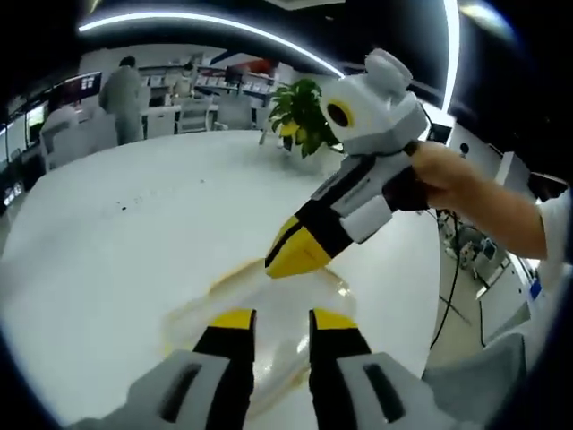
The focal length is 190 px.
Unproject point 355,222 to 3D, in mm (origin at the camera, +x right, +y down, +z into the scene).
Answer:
(43, 0, 107)

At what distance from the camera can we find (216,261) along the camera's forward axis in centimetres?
26.5

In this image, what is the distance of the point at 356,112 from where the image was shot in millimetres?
104

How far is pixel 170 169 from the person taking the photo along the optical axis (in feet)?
1.524

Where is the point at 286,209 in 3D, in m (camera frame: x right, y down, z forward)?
(0.007, -0.030, 0.423)

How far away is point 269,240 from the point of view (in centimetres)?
32.8

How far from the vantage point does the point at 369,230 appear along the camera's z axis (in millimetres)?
107

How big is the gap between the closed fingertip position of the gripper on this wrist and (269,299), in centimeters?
12.2

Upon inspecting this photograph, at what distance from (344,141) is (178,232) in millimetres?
284

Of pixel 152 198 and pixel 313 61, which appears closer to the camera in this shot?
pixel 152 198

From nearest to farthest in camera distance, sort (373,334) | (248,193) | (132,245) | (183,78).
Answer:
(373,334) < (132,245) < (248,193) < (183,78)

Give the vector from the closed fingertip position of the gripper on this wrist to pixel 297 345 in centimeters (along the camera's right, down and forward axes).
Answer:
(2.0, 9.4, 6.5)

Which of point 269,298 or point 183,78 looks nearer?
point 269,298

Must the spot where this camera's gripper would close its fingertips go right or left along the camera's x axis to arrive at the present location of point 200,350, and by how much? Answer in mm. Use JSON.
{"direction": "left", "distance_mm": 32}

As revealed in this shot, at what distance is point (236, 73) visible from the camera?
3.149 meters

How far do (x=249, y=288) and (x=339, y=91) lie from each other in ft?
0.790

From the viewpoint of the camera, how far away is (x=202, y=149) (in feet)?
2.150

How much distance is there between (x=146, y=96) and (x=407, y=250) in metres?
3.226

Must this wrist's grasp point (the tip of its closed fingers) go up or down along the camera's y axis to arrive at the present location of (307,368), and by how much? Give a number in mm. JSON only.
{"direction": "down", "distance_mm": 113}

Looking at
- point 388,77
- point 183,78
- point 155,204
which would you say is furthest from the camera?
point 183,78

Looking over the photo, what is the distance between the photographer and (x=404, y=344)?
0.197 metres

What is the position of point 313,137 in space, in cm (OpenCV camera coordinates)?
(9.3, -25.5, 52.0)

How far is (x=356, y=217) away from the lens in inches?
4.16

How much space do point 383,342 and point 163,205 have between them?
1.511ft

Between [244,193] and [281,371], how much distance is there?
14.62 inches

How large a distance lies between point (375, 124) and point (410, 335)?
30.5cm

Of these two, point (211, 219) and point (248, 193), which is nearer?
point (211, 219)
